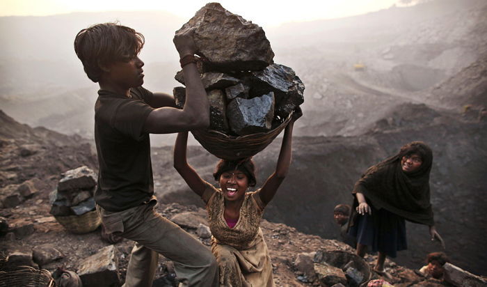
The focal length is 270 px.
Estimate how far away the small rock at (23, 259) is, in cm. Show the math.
Endpoints: (7, 261), (37, 264)
Physical span: about 30.6 cm
Span in pixels = sqrt((37 - 7)^2 + (264 - 261)^2) = 30 px
Distance from the camera = focal length * physical span / span in pixels = 270 * 30.6 / 30 = 275.4 cm
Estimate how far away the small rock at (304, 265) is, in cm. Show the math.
Endpoints: (310, 252), (310, 282)
Physical span: about 39.4 cm
Span in pixels = 282 - 252 = 30 px
Distance from the camera = focal length * physical span / span in pixels = 270 * 39.4 / 30 = 354.6 cm
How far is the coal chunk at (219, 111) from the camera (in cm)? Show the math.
Endpoints: (215, 89), (220, 132)
Physical span: about 24.9 cm
Span in pixels = sqrt((220 - 215)^2 + (132 - 89)^2) = 43 px
Distance from the camera = focal length * physical span / span in pixels = 270 * 24.9 / 43 = 156.3 cm
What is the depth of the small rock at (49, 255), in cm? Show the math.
Endpoints: (32, 259), (60, 250)
Physical span: about 32.9 cm
Span in pixels = sqrt((60 - 32)^2 + (259 - 250)^2) = 29 px
Distance from the camera = focal length * physical span / span in pixels = 270 * 32.9 / 29 = 306.3 cm
